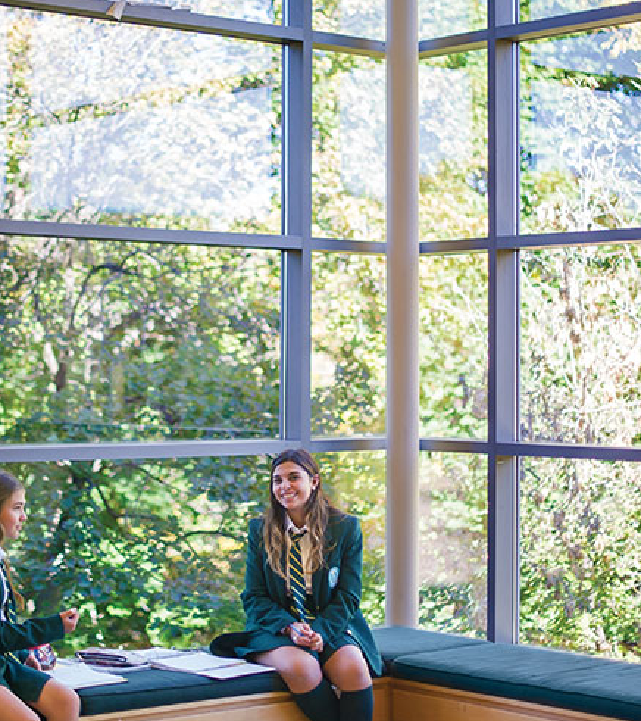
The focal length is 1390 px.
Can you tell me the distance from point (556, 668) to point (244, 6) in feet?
10.1

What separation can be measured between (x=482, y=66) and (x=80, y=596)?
9.49 ft

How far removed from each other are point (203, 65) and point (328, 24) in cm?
67

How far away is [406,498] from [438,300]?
906 millimetres

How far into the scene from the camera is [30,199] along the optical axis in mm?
5534

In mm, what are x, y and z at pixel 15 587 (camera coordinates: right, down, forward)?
(-1214, 904, 5510)

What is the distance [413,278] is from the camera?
6.15 m

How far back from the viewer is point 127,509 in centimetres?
578

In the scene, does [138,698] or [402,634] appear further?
[402,634]

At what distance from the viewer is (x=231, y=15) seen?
239 inches

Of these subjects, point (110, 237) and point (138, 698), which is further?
point (110, 237)

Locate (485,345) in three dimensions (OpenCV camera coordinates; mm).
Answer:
(729, -68, 6164)

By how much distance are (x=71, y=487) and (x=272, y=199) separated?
1570 millimetres

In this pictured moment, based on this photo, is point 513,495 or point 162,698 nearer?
point 162,698

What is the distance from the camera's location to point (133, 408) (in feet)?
19.0

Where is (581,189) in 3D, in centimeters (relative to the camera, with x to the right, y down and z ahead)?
(109, -72, 587)

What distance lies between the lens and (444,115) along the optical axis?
20.6ft

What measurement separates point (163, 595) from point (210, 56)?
2.32m

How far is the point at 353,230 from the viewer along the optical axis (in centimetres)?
634

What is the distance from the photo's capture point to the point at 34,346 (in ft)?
18.2

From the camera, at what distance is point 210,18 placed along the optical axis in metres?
5.94
